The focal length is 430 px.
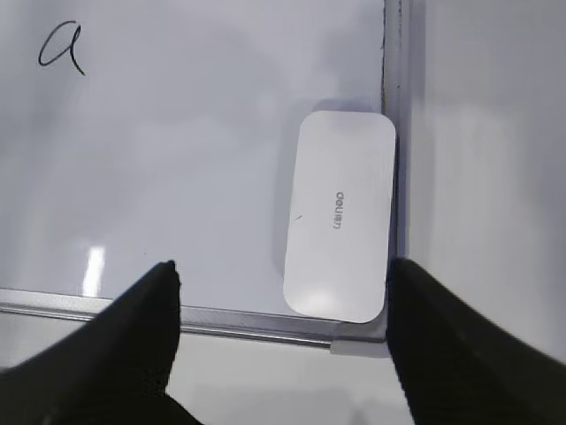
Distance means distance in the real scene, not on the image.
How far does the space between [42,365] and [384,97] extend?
0.274 m

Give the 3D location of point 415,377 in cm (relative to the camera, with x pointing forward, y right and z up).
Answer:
(9.9, 3.0, -4.1)

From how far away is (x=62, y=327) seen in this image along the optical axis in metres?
0.314

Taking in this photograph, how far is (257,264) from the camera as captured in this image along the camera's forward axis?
304 millimetres

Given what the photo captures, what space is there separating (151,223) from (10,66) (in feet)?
0.624

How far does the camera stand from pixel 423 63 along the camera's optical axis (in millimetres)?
310

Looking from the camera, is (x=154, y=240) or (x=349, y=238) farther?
(x=154, y=240)

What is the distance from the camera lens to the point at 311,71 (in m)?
0.319

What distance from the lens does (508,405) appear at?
6.1 centimetres

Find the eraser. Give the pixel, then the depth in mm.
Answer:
(340,226), 272 mm

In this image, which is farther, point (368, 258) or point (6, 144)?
point (6, 144)

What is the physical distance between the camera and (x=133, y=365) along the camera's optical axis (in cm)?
8.6

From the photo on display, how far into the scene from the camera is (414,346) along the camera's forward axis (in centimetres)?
9.9

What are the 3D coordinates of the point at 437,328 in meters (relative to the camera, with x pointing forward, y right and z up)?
(0.087, 0.030, -0.026)

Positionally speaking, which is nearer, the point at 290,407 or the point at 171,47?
the point at 290,407

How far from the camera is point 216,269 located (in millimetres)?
308

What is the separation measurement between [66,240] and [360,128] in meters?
0.233

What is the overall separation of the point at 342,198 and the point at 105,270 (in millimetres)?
183
